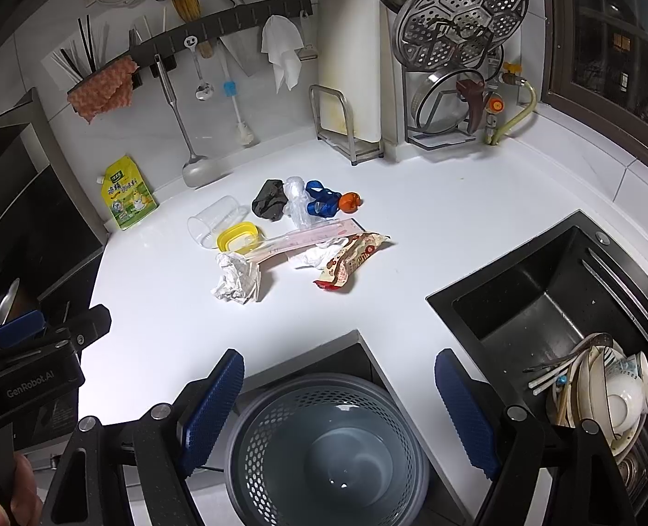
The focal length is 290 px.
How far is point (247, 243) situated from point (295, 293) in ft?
0.493

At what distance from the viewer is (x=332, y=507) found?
391mm

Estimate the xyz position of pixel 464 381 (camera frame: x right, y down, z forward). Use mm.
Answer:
(49, 41, 84)

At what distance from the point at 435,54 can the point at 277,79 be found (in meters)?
0.351

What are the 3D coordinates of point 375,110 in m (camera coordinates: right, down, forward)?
(0.089, -0.280, 0.460)

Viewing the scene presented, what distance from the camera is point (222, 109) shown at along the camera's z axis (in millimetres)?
607

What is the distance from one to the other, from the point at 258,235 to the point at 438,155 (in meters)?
0.444

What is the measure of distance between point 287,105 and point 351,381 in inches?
26.41

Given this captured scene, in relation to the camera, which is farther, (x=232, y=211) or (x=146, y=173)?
(x=146, y=173)

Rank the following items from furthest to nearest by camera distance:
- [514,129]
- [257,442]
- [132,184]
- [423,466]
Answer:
[132,184] → [514,129] → [257,442] → [423,466]

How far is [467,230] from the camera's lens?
1.354 feet

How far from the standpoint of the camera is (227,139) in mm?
667

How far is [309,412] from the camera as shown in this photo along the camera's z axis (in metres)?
0.431

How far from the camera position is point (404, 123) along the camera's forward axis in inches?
21.19

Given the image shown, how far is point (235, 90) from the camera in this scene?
1.900 ft

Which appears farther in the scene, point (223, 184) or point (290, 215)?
point (223, 184)

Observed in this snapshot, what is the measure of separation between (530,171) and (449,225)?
1.093ft

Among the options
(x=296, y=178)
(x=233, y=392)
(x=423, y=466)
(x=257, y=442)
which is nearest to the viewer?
(x=233, y=392)

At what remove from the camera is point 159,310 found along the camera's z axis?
41.0 cm

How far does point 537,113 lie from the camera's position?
17.99 inches

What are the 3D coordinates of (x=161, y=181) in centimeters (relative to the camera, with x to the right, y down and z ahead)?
(-43.9, -22.6, 65.7)

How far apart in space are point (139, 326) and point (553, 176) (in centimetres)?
90.2

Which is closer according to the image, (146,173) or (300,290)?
(300,290)
